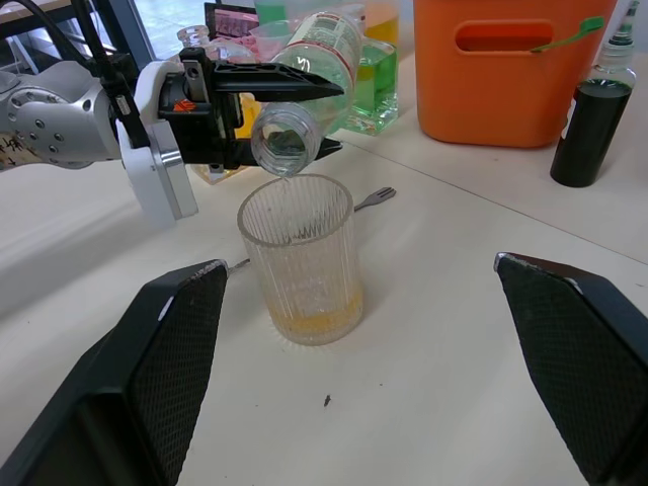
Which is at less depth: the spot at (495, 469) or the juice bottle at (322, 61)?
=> spot at (495, 469)
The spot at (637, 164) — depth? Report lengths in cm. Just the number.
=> 36.1
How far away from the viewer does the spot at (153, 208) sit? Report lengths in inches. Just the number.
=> 8.1
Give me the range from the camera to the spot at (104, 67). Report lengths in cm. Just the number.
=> 18.1
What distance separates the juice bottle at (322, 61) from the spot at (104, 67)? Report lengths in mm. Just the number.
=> 138
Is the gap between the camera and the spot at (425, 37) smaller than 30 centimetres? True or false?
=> false
